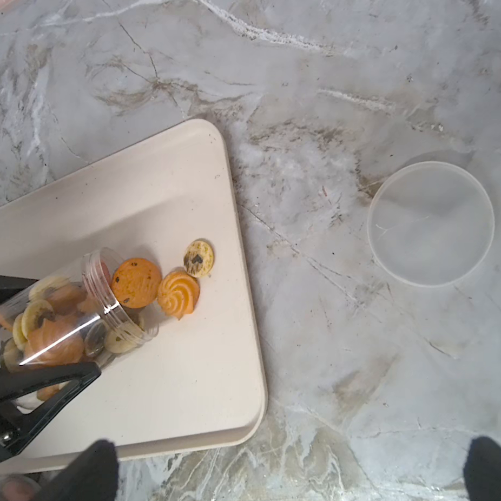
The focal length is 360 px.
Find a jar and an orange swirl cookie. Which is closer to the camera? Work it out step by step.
Jar: at (64, 322), depth ≈ 26.3 cm
Orange swirl cookie: at (179, 288), depth ≈ 31.7 cm
Compare the depths: 26.3 < 31.7
Answer: jar
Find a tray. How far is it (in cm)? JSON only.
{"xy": [183, 396], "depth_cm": 31.8}
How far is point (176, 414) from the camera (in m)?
0.319
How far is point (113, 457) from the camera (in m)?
0.095
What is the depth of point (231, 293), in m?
0.314
